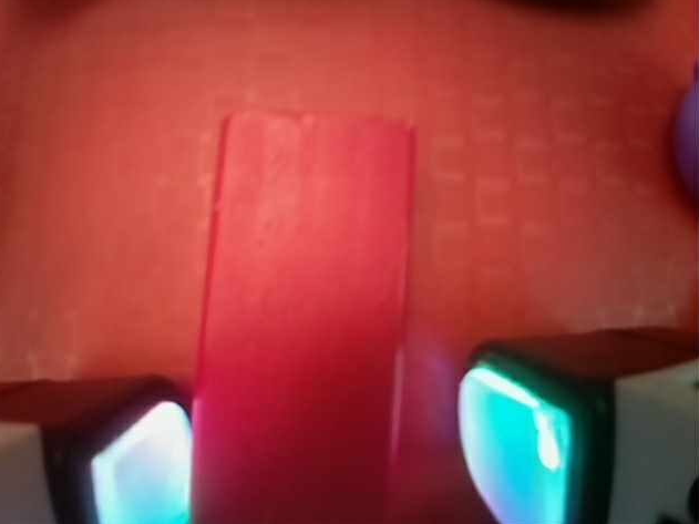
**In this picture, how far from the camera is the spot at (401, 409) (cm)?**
6.4 centimeters.

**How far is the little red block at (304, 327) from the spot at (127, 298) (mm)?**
37 millimeters.

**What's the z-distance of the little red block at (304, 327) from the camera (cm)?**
5.0 centimeters.

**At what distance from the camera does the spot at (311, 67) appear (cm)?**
7.0 centimeters.

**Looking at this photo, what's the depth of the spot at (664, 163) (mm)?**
72 millimeters.

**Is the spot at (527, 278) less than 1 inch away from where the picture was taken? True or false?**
False.

